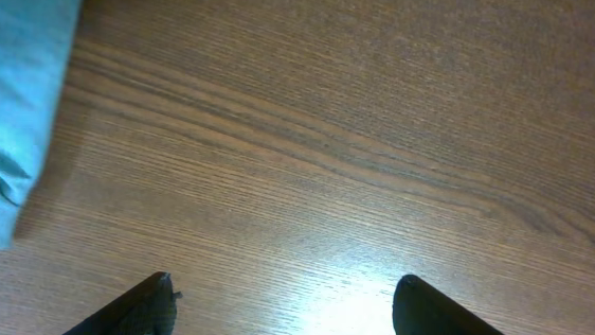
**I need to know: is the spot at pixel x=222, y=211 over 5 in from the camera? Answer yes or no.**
yes

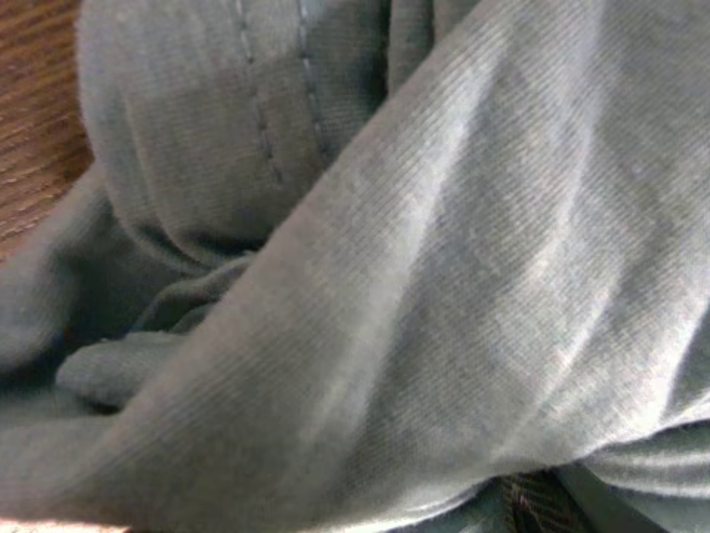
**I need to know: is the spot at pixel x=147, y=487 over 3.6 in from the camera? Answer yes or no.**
no

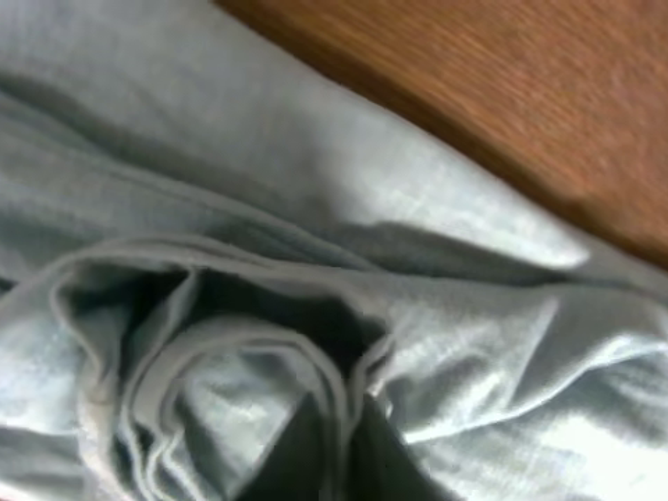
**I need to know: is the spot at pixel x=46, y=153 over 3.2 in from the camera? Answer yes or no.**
yes

